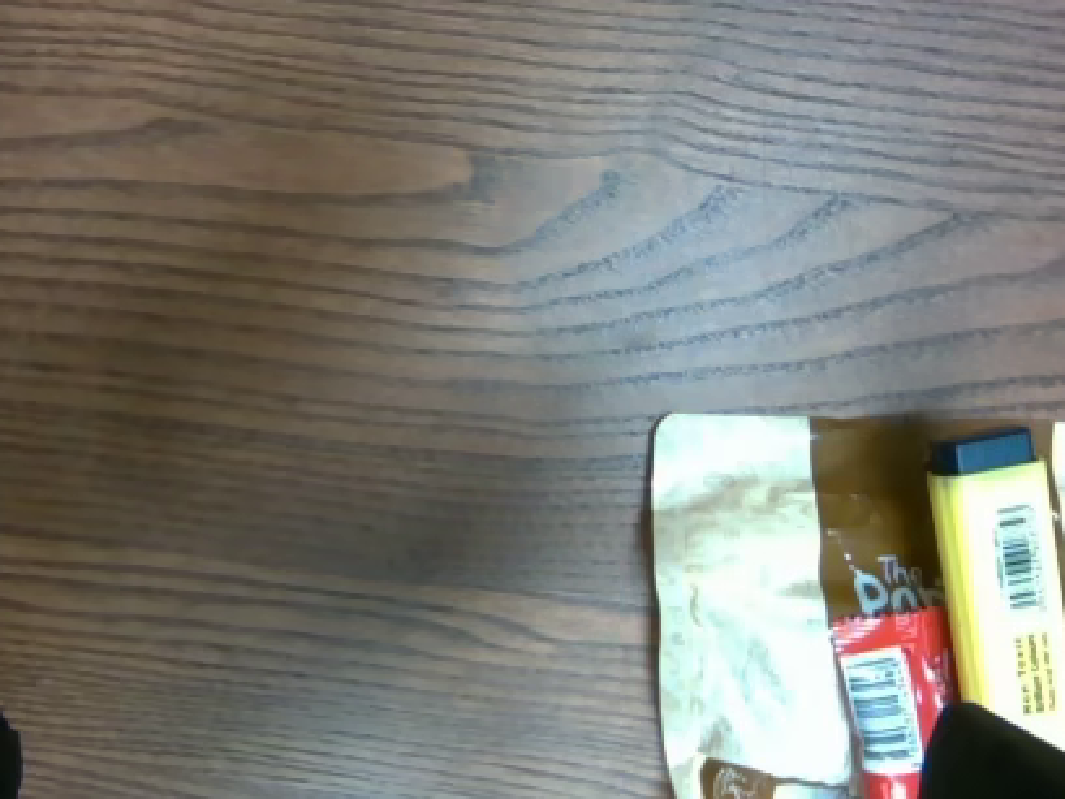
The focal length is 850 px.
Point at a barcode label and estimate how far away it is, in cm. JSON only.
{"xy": [1016, 519], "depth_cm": 20.3}
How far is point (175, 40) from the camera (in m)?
0.224
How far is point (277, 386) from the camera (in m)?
0.241
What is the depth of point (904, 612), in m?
0.220
